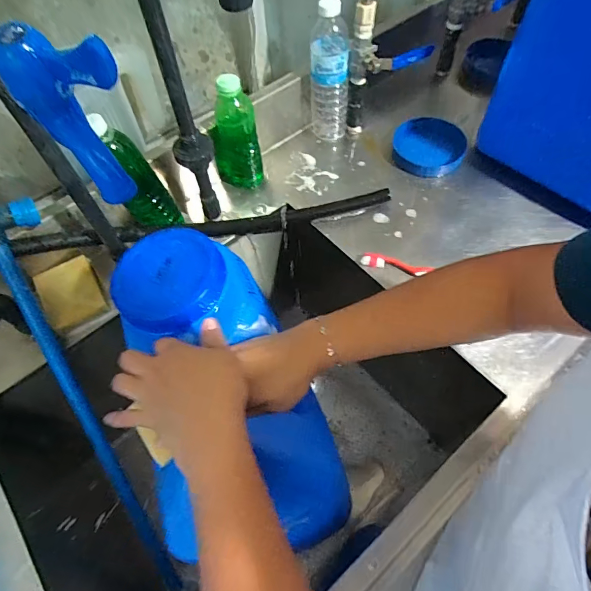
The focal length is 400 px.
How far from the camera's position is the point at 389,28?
0.72 metres

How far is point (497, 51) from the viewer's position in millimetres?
813

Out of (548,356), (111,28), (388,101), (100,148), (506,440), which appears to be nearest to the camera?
(100,148)

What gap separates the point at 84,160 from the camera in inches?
8.63

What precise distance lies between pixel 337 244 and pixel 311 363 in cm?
27.8

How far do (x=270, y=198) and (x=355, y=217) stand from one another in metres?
0.14

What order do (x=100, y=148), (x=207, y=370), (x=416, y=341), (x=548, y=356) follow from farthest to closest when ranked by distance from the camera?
(x=548, y=356), (x=416, y=341), (x=207, y=370), (x=100, y=148)

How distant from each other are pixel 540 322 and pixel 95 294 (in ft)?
1.75

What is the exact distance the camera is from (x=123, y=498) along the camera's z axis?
0.55 meters

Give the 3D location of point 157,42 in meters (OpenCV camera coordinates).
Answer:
(-0.139, -0.254, 0.400)

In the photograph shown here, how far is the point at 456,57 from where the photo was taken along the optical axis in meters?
0.77

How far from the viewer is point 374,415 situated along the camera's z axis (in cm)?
79.8

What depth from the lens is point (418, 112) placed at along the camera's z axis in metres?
0.84

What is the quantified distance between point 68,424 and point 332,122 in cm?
64.6

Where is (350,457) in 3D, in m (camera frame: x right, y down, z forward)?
(0.106, 0.312, 0.771)

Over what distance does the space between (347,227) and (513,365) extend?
0.30 metres

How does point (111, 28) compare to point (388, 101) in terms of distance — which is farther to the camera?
point (388, 101)

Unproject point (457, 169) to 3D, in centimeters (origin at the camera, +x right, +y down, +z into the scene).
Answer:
(26.6, -20.7, 65.7)

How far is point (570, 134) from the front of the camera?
53.4cm

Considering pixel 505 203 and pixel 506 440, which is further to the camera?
pixel 505 203

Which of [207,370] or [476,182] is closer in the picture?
[207,370]

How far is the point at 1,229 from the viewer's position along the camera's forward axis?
0.47m

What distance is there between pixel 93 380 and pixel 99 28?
503 millimetres
